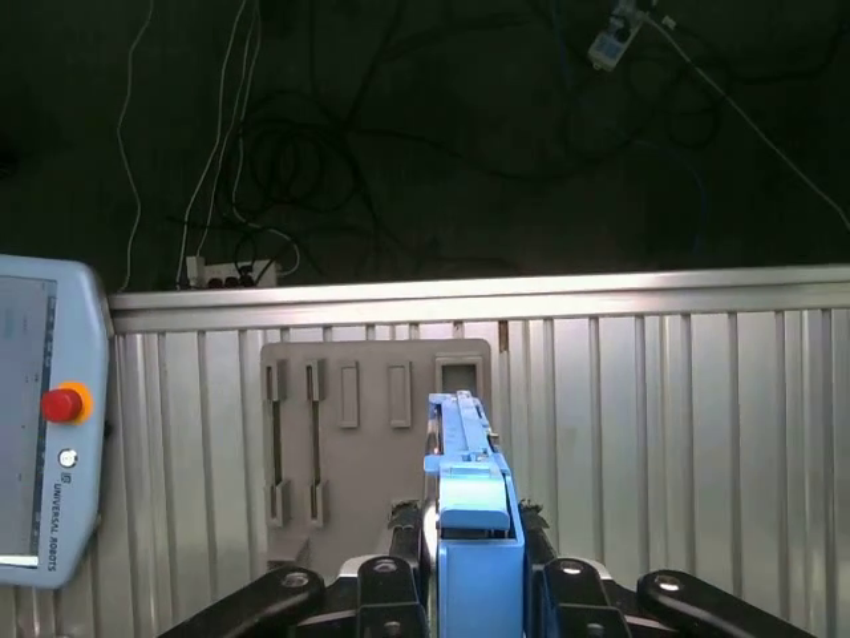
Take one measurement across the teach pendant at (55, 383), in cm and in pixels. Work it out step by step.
Actual size ≈ 29.5 cm
Endpoints: (55, 259), (55, 589)
Apparent size = 589 − 259 = 330 px
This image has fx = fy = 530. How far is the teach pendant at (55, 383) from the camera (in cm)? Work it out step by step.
Distance from the camera = focal length × actual size / apparent size = 530 × 29.5 / 330 = 47.4 cm
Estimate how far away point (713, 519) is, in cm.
46.2
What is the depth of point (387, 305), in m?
0.48
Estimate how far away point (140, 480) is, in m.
0.50
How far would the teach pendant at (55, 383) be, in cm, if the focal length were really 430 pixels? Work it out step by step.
Distance from the camera = focal length × actual size / apparent size = 430 × 29.5 / 330 = 38.4 cm
